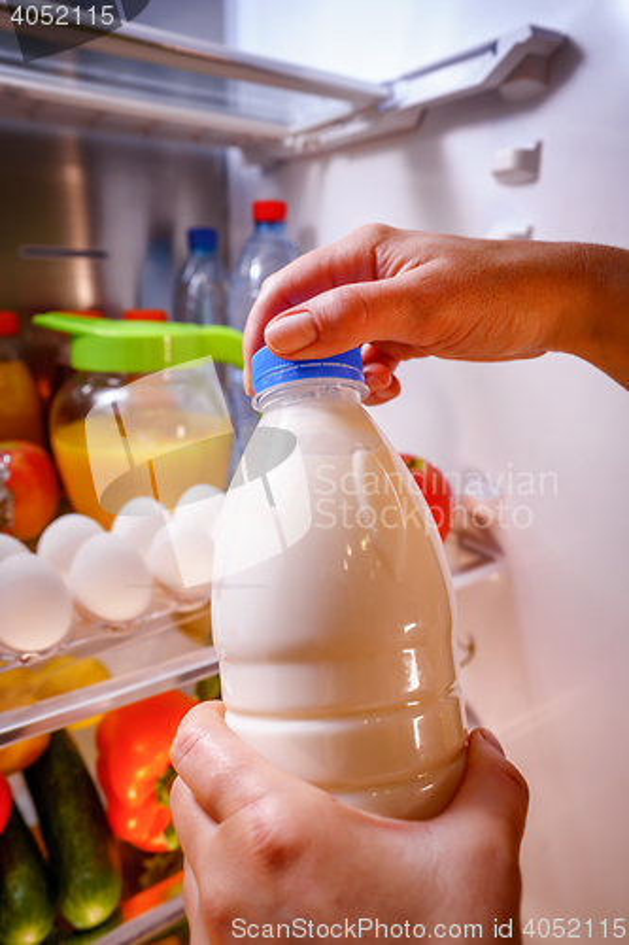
Say the depth of the green plastic lid at [140, 343]. In inches, please. 22.7 inches
Where along the depth axis is the milk bottle at [337, 601], counting from the camera? In inches, please. 14.0 inches
How far does the blue bottle cap at [305, 369] lie from the point of view of this shot? In inches, please. 15.2 inches
what is distance of the cucumber at [76, 834] to the camera
In inches, please. 22.4 inches
Please identify which of the spot at pixel [101, 639] and the spot at pixel [590, 753] is nearest the camera. The spot at pixel [101, 639]
